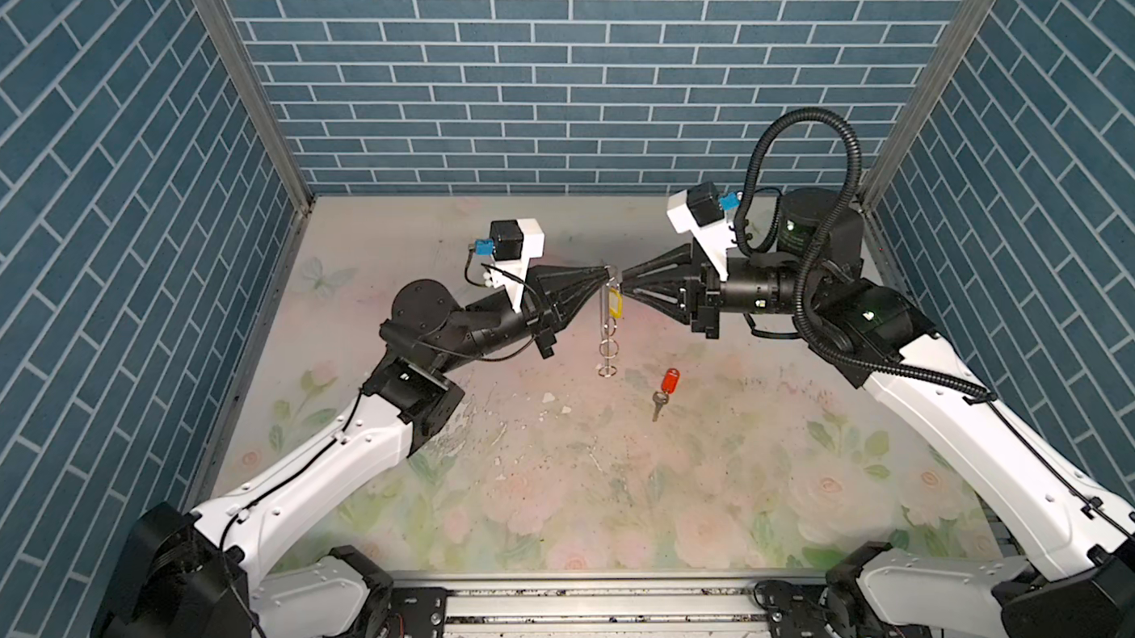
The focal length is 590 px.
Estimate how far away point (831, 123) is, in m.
0.45
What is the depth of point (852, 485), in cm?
87.2
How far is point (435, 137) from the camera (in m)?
1.16
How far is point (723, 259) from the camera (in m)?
0.59
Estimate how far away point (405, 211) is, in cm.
122.2
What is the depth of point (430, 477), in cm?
87.0
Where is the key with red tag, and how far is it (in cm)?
(670, 379), 96.6 cm
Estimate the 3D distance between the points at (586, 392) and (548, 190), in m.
0.47
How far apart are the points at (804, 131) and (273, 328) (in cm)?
104.6
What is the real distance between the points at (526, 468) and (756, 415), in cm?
36.7
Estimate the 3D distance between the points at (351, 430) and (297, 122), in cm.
79.0
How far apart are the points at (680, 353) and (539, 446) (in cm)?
28.4
